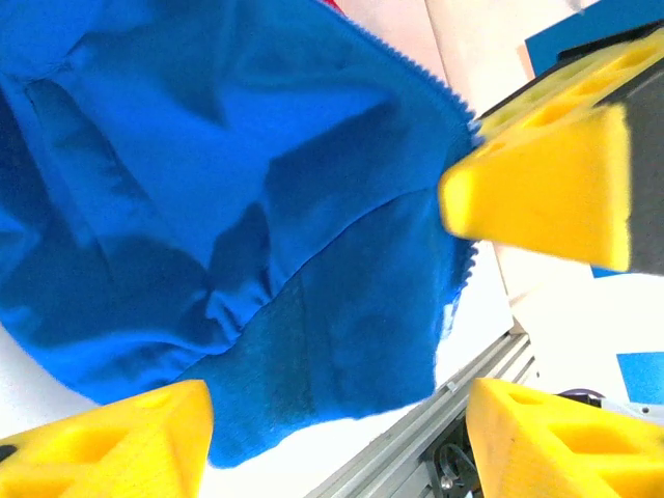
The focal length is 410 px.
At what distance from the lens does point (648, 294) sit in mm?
625

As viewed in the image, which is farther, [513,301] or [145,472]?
[513,301]

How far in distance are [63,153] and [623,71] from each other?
9.38 inches

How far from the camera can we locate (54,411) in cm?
19.9

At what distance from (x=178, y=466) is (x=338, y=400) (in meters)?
0.054

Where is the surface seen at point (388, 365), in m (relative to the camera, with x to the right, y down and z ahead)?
(0.016, 0.033, 0.113)

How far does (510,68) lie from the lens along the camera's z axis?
0.710 m

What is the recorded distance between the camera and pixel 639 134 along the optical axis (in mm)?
78

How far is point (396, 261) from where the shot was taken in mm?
108

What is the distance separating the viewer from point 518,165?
0.087m

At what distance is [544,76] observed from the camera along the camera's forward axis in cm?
12.2

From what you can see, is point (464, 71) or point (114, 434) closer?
point (114, 434)

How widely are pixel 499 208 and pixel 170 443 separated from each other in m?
0.083

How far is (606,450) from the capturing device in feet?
0.226

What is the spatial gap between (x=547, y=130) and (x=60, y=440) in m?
0.108

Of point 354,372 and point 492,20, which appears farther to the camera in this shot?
point 492,20

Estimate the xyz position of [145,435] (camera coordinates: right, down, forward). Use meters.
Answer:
(-0.032, 0.032, 0.068)
